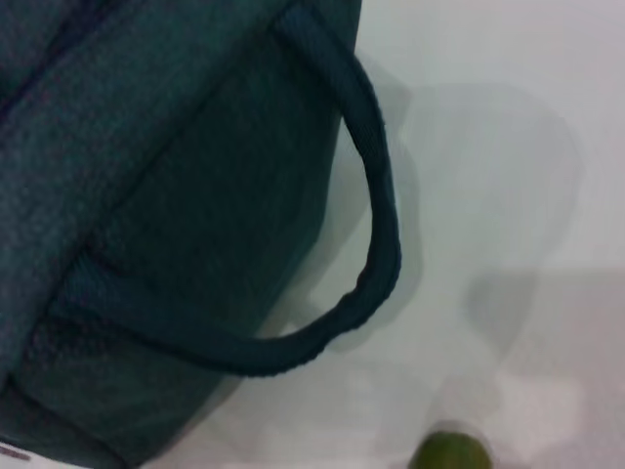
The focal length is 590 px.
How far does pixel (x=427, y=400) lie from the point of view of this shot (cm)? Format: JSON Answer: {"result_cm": 30.5}
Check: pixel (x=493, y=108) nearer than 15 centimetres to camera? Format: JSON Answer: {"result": false}
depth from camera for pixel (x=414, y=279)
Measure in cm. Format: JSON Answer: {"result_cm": 32.5}
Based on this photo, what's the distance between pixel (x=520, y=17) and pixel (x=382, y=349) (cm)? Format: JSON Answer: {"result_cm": 22.3}
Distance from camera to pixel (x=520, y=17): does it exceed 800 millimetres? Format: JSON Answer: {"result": false}
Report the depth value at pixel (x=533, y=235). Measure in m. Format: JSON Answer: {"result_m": 0.319}
